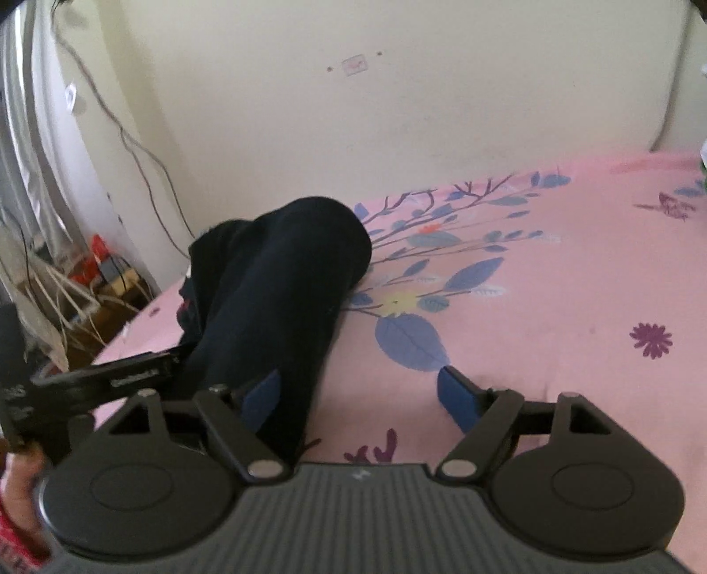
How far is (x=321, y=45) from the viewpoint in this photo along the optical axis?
0.36 metres

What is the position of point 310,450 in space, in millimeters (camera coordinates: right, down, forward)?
(-25, 83, 157)

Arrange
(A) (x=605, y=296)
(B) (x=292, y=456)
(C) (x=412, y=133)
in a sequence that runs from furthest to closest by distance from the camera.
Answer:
(C) (x=412, y=133) > (A) (x=605, y=296) > (B) (x=292, y=456)

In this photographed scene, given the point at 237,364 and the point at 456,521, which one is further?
the point at 237,364

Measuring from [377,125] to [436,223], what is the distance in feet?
0.57

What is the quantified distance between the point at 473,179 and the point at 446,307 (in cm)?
26.2

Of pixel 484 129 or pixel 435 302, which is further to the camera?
pixel 484 129

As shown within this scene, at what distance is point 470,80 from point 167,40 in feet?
1.88

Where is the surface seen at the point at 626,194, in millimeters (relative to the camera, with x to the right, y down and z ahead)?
(274, -96, 246)

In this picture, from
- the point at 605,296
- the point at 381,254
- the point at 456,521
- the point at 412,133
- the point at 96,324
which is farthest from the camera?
the point at 96,324

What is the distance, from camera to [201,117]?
515 millimetres

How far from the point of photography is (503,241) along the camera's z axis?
263 millimetres

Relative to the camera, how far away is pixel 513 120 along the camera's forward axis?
1.101 ft

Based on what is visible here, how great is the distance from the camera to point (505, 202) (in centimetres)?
33.1

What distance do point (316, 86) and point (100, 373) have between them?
17.16 inches

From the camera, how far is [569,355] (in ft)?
0.48

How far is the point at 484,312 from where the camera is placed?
19.8 centimetres

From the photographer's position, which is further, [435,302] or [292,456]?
[435,302]

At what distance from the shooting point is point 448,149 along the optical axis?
1.290 feet

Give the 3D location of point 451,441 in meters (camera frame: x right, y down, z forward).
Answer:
(0.042, 0.068, 0.134)

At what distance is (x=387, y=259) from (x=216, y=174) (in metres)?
0.45

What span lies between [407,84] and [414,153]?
96 mm

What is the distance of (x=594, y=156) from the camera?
313 millimetres
